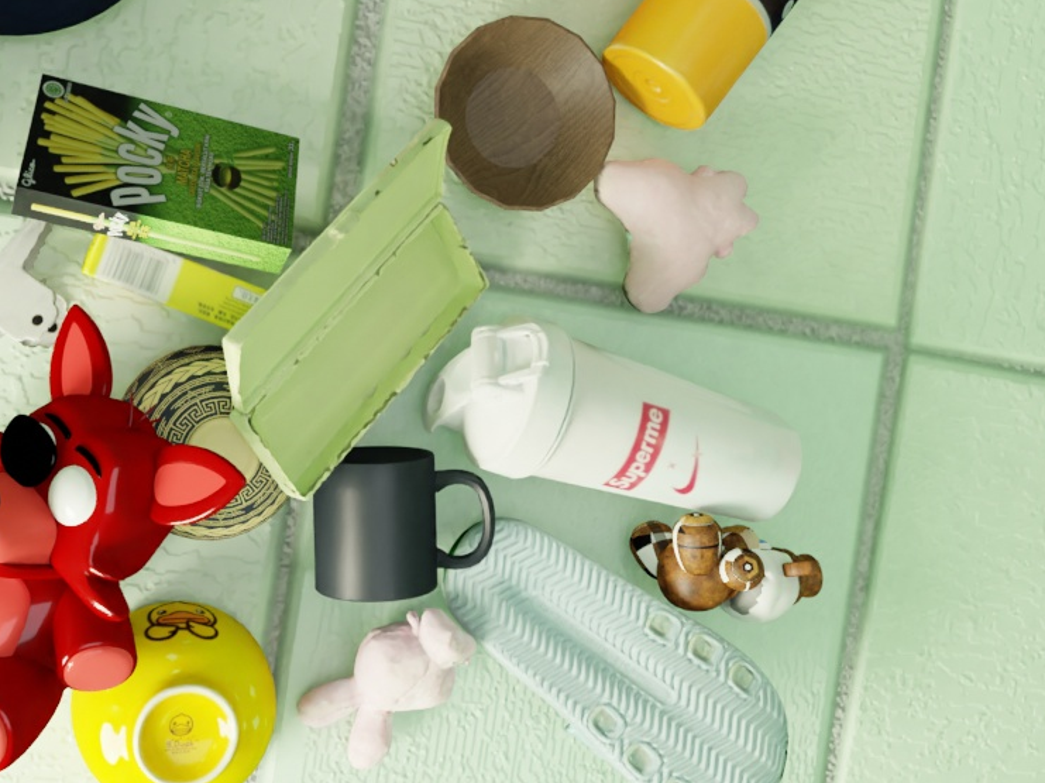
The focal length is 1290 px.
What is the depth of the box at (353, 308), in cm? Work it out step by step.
Edge pixels: (439, 120), (293, 497)
Real span across the view: about 22.2 cm
Span in the image = sqrt((439 - 293)^2 + (497 - 120)^2) = 404 px
Depth = focal length * real span / span in the image = 1290 * 22.2 / 404 = 70.9 cm
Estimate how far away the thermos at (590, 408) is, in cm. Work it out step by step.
Edge pixels: (428, 391), (802, 458)
Real span across the view: about 22.8 cm
Span in the image = sqrt((802 - 428)^2 + (458 - 391)^2) = 380 px
Depth = focal length * real span / span in the image = 1290 * 22.8 / 380 = 77.4 cm
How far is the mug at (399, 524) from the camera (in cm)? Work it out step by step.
Edge pixels: (312, 520), (495, 520)
Real span across the view: about 10.6 cm
Span in the image = 495 - 312 = 183 px
Depth = focal length * real span / span in the image = 1290 * 10.6 / 183 = 74.7 cm
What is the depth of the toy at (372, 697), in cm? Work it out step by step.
Edge pixels: (315, 728), (440, 608)
Real span across the view: about 10.2 cm
Span in the image = sqrt((440 - 315)^2 + (728 - 608)^2) = 173 px
Depth = focal length * real span / span in the image = 1290 * 10.2 / 173 = 76.1 cm
